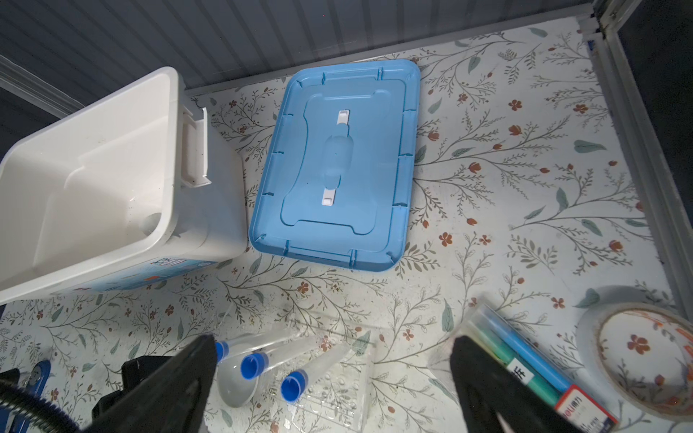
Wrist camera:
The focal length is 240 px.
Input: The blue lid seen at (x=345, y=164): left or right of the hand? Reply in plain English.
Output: In this image, the blue lid seen at (x=345, y=164) sits on the gripper's right.
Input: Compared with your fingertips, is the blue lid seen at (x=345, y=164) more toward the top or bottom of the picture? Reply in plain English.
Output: The blue lid seen at (x=345, y=164) is nearer the top of the picture than the fingertips.
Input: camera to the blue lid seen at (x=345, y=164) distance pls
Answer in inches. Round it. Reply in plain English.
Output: The blue lid seen at (x=345, y=164) appears at a camera distance of 15 inches.
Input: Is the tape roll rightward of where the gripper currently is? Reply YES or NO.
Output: YES
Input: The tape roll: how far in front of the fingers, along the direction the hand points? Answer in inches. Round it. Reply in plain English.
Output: The approach depth from the fingertips to the tape roll is about 4 inches.
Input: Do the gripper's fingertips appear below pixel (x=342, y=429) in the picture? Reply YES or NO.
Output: NO.
